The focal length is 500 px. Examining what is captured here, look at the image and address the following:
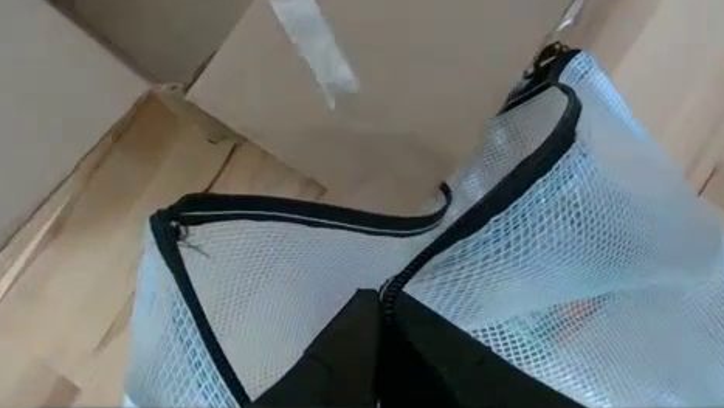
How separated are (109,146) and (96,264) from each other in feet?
0.275

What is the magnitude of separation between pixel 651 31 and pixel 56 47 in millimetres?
357

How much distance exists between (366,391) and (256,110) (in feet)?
0.635

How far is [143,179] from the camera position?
34.6 cm

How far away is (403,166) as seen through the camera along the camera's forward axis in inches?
9.75

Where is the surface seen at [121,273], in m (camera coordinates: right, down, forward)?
(-0.168, 0.049, 0.339)

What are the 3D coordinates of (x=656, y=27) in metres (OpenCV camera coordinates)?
(0.193, -0.116, 0.344)

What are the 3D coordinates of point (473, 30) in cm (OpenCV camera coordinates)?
(5.4, -8.4, 25.0)

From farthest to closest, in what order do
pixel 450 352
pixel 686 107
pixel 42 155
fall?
pixel 686 107 > pixel 42 155 > pixel 450 352

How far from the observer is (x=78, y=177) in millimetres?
348

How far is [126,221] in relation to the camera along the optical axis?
1.126ft

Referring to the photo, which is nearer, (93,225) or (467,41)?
(467,41)

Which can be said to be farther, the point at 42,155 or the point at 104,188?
the point at 104,188

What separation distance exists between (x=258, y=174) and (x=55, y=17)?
0.147 meters

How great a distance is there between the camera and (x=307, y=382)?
0.064 metres

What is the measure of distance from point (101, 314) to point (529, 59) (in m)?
0.312

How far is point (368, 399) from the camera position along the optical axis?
0.061m

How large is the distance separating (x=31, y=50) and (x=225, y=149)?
13.1 centimetres

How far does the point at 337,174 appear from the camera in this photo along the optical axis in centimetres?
24.5

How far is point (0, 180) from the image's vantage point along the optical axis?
23.1 centimetres

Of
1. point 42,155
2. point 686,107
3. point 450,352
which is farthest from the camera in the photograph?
point 686,107

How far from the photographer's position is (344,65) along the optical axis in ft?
0.797

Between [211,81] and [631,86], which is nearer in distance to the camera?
[211,81]
